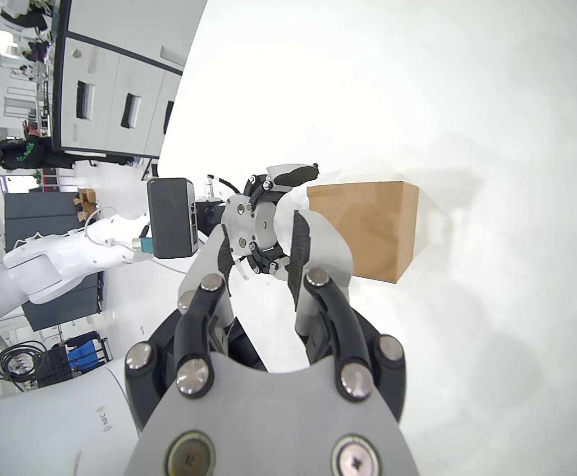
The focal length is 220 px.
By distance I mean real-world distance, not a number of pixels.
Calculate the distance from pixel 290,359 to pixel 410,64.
The distance of pixel 290,359 from pixel 410,64 is about 0.441 m.
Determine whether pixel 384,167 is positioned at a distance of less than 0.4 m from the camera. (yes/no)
yes
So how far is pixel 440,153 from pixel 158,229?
The estimated distance from pixel 158,229 to pixel 440,153 is 0.269 m.
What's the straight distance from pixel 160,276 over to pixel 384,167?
The distance separating pixel 160,276 and pixel 384,167 is roughly 2.628 m.
